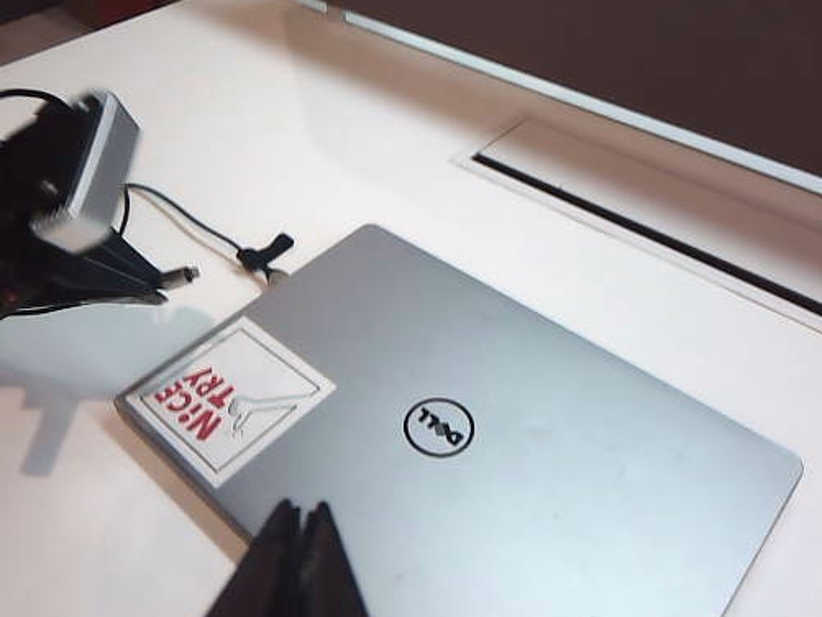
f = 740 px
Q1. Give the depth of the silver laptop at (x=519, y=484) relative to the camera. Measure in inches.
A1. 15.6

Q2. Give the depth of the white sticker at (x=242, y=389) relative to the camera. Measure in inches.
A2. 17.8

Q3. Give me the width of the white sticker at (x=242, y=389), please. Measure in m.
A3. 0.086

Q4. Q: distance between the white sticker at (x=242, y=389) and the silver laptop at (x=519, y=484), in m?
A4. 0.171

